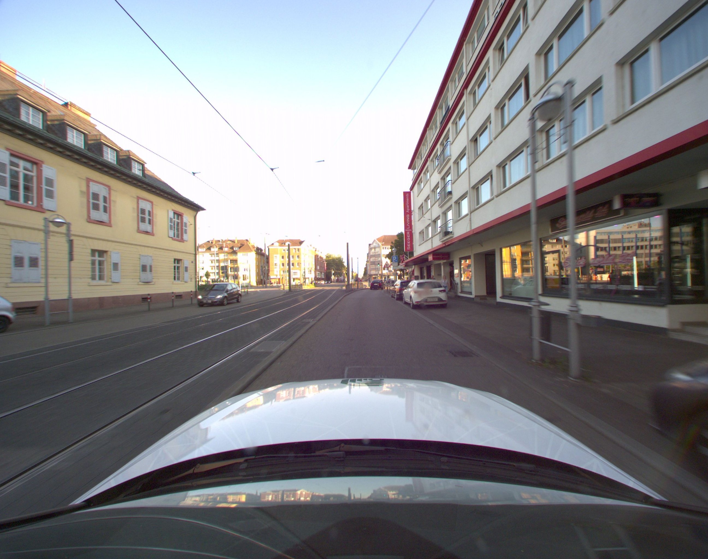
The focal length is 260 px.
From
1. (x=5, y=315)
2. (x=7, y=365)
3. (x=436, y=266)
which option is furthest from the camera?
(x=436, y=266)

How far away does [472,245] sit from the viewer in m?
15.8

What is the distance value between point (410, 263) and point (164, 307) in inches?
862

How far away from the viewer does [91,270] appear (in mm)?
16057

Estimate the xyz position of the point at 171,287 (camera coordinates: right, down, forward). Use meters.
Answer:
(-16.04, 0.80, 22.63)

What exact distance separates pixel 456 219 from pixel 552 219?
33.2 feet

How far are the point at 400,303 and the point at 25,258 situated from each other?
63.3 feet

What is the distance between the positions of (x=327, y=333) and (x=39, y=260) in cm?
1662

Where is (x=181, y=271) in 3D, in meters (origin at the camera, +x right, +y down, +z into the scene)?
(-16.12, -0.62, 24.10)

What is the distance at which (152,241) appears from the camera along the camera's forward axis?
20.7 m

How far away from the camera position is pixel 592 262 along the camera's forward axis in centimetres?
768

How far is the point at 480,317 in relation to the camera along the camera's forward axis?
9561 millimetres

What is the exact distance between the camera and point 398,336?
6.97 meters

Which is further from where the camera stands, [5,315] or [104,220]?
[104,220]

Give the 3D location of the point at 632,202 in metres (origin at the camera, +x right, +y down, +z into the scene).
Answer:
(6.04, -1.65, 5.86)

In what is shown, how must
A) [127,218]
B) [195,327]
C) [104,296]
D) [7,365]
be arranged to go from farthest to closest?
[127,218] → [104,296] → [195,327] → [7,365]

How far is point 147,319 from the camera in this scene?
12252mm

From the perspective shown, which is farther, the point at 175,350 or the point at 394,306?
the point at 394,306

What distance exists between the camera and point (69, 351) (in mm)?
5823

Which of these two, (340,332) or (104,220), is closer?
(340,332)

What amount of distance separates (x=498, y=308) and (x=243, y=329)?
10355mm

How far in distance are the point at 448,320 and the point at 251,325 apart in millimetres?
6661

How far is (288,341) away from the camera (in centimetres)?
635
